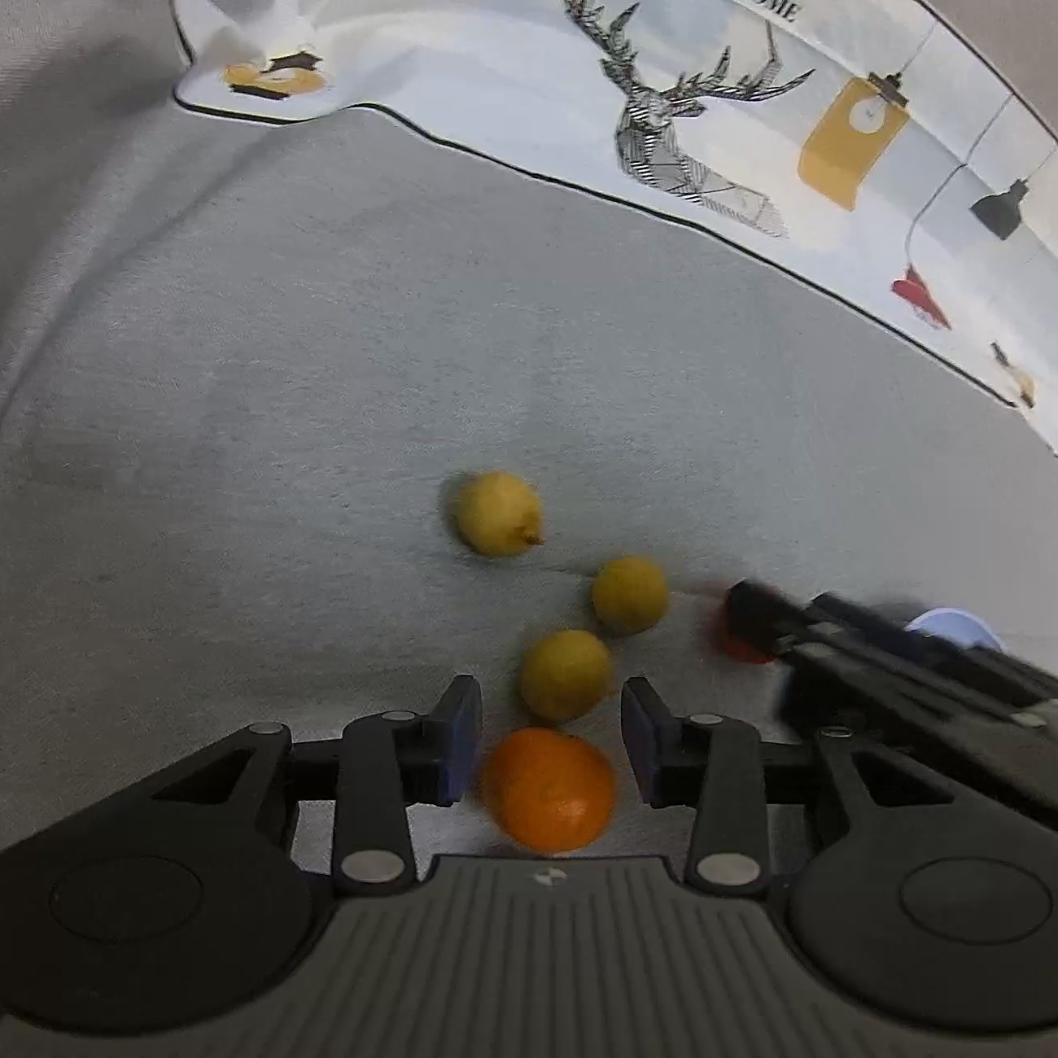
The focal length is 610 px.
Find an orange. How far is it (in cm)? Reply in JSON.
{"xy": [545, 784], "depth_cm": 15.0}
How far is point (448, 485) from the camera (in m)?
0.197
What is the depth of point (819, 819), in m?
0.077
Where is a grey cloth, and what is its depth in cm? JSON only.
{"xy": [215, 361], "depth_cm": 17.5}
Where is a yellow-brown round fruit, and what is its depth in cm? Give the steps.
Location: (568, 666)
Edges: (521, 676), (610, 676)
Span in the image = 610 - 521 = 89 px
Real span ≈ 2.7 cm
Depth = focal length * real span / span in the image = 610 * 2.7 / 89 = 18.5 cm
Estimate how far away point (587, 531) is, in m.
0.214
